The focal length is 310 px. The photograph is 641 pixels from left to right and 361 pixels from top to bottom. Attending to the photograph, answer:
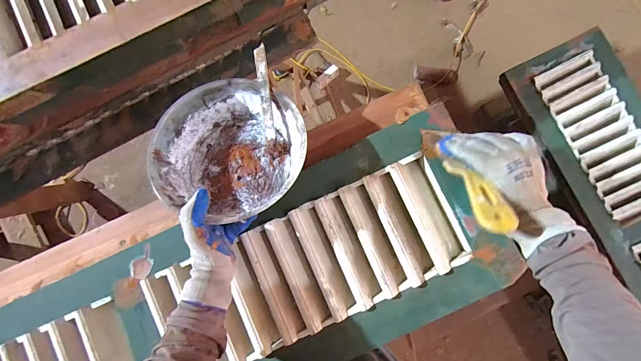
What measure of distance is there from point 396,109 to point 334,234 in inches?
9.06

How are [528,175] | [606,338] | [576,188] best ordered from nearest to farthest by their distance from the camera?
[606,338] < [528,175] < [576,188]

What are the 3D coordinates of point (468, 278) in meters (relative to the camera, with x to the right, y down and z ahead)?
(0.215, 0.142, 0.448)

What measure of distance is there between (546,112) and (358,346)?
2.705 ft

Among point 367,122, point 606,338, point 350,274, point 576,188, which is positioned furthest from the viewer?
point 576,188

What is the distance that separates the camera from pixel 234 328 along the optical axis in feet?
1.479

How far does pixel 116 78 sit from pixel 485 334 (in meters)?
1.421

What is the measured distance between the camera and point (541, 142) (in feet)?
2.845

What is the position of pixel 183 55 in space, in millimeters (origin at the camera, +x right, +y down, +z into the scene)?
(-242, -221, 546)

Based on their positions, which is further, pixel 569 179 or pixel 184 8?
pixel 569 179

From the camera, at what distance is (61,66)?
45.0cm

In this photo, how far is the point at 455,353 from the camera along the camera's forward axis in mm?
1181

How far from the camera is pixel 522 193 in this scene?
0.350 meters

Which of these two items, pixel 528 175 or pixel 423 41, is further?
pixel 423 41

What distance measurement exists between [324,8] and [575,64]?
0.931 meters

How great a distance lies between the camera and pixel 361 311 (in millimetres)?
447

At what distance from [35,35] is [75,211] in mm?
1056

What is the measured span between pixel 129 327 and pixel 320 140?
40.7cm

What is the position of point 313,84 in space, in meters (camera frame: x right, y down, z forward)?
(-0.027, -0.401, 1.289)

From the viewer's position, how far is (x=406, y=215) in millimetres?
471

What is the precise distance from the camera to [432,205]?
482 mm

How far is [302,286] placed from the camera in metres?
0.456

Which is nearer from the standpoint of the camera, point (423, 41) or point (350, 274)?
point (350, 274)
